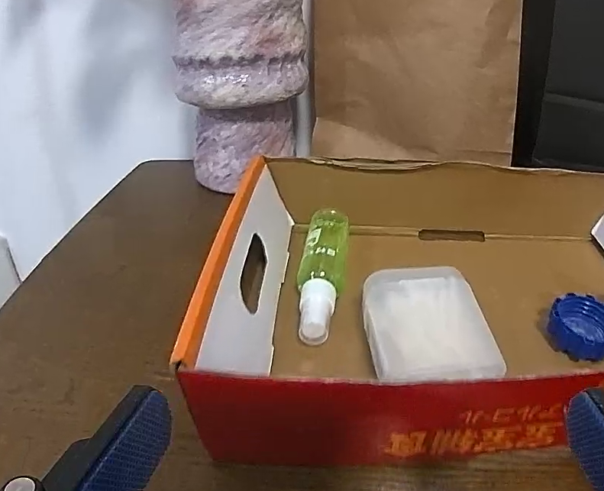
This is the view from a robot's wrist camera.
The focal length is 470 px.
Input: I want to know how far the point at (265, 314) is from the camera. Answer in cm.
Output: Approx. 28.2cm
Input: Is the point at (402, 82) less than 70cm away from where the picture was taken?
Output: Yes
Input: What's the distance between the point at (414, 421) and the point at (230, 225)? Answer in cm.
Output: Approx. 14.8cm
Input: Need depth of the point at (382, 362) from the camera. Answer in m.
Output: Approx. 0.226m
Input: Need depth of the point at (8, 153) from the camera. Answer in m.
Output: Approx. 0.616m
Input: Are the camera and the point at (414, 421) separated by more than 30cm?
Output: No
